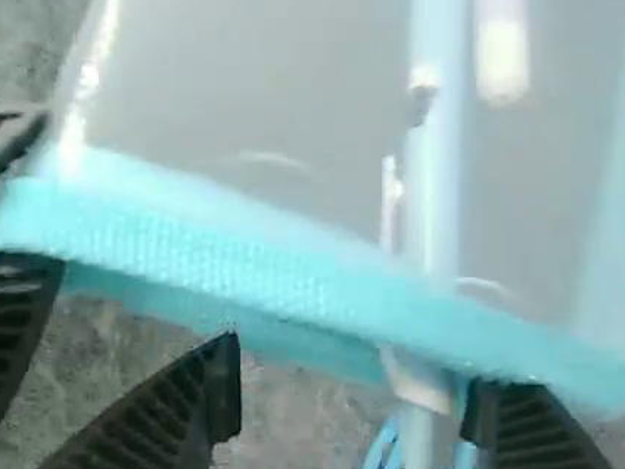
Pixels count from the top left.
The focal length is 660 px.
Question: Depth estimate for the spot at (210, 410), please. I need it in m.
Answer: 0.114 m.

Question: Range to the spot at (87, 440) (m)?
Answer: 0.095 m.

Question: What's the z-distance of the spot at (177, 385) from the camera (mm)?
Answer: 112 mm.

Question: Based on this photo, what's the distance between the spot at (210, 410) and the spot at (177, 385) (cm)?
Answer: 0.7 cm.

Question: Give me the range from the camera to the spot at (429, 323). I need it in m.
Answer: 0.122 m.

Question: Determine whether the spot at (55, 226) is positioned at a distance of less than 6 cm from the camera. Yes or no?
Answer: No.

